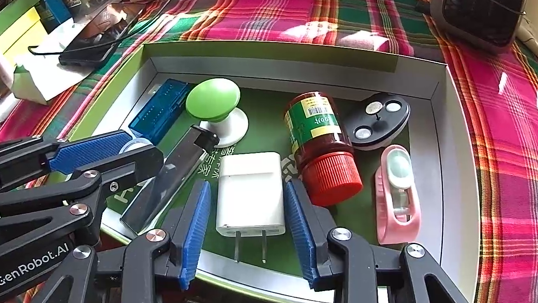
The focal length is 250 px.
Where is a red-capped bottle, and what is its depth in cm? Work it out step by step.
Position in the image: (319, 143)
Edge pixels: (294, 156), (349, 141)
Size in pixels = sqrt((349 - 294)^2 + (156 - 141)^2) = 57 px
Actual size: about 2.9 cm
Depth = focal length * actual size / size in pixels = 250 * 2.9 / 57 = 12.7 cm
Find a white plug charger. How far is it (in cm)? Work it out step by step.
Position in the image: (249, 205)
Edge pixels: (216, 210), (283, 206)
Size in pixels = sqrt((283 - 216)^2 + (210 - 206)^2) = 67 px
Actual size: about 3.1 cm
Depth = focal length * actual size / size in pixels = 250 * 3.1 / 67 = 11.6 cm
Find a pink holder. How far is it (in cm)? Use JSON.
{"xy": [398, 193], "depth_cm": 10.3}
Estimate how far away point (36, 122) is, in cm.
23.4
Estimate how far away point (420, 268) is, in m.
0.054
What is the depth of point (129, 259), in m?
0.062
